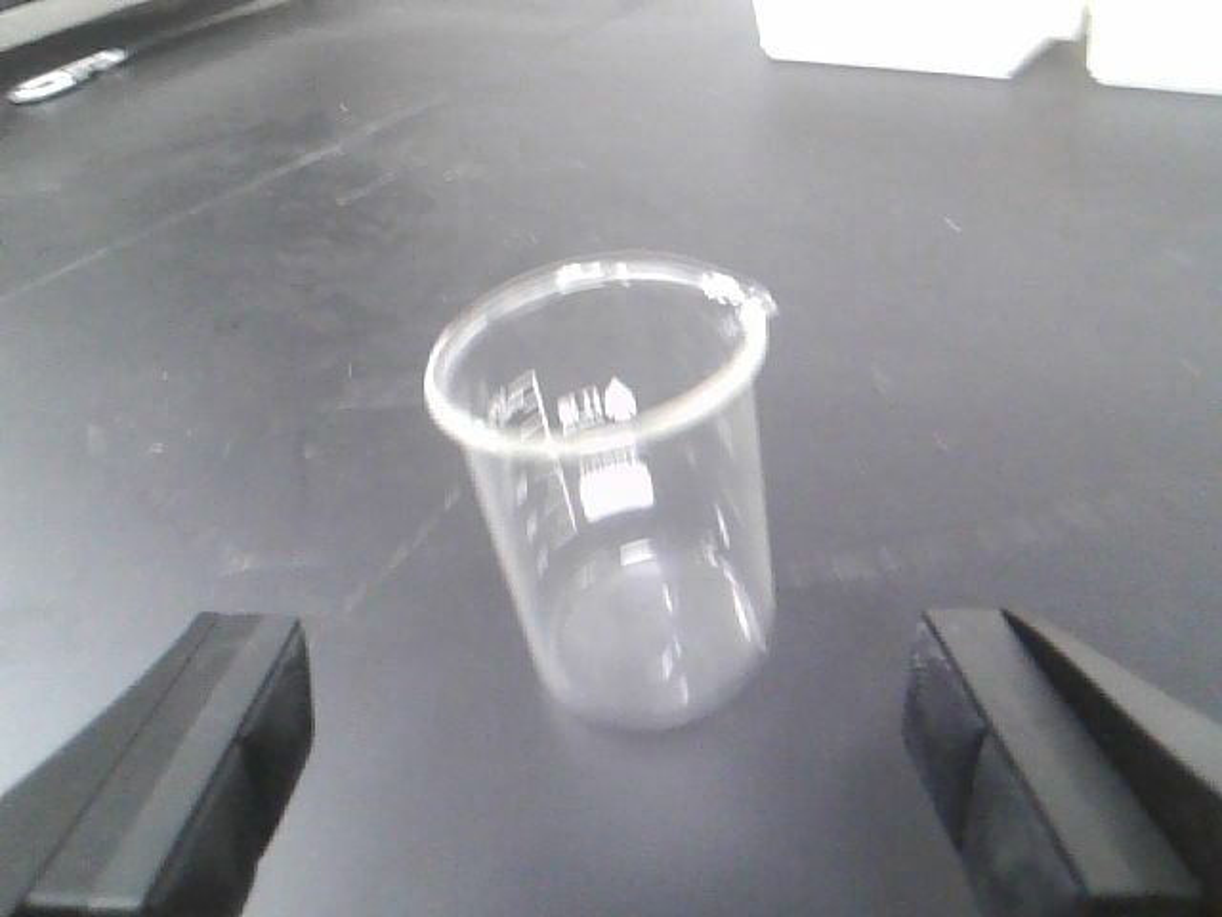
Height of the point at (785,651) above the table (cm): 0
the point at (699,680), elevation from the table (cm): 0
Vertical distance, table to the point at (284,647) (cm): 7
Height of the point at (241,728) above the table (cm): 8
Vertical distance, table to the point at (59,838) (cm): 9
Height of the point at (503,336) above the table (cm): 5
